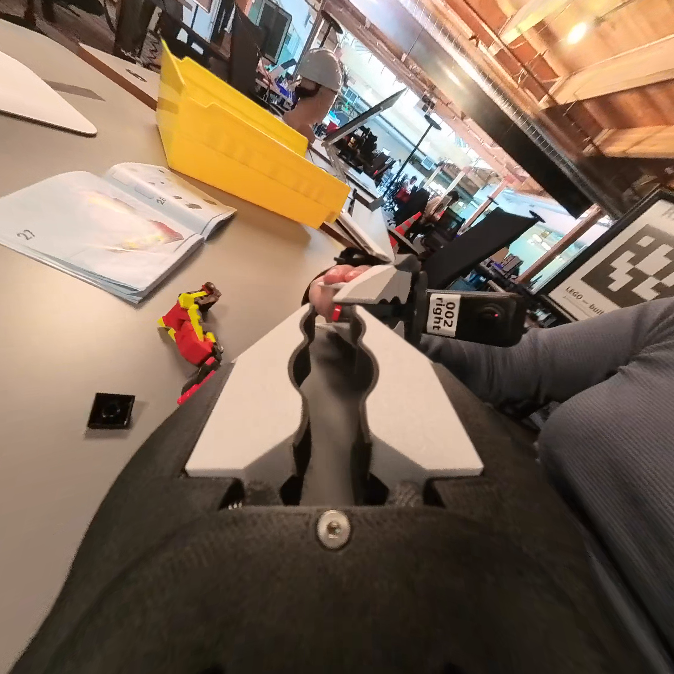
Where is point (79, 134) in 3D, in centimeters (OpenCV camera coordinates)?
(-28.7, -22.6, 31.5)

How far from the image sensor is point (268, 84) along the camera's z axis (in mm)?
3635

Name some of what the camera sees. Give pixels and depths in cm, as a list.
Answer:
- open instruction booklet [105, 226]: 22.2 cm
- bench [54, 364]: 14.4 cm
- black square plate [111, 410]: 14.0 cm
- yellow bin [240, 153]: 40.3 cm

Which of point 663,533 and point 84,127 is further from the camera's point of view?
point 84,127

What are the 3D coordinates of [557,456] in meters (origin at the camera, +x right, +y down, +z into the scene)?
(0.214, 0.116, 0.274)

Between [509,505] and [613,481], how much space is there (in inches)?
10.09

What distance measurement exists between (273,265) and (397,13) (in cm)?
663.1

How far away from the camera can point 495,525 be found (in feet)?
0.18

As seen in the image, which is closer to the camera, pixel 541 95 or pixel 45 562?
pixel 45 562

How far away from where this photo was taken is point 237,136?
384mm

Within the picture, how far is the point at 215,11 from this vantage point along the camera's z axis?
368.7cm

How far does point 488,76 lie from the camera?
4479 millimetres

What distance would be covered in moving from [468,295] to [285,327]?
0.20 metres

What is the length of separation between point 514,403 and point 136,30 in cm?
414.3

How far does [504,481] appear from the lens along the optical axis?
0.202 feet

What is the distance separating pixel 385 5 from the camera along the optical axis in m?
4.48

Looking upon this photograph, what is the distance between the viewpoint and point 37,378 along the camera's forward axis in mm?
136

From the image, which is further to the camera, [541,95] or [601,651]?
[541,95]
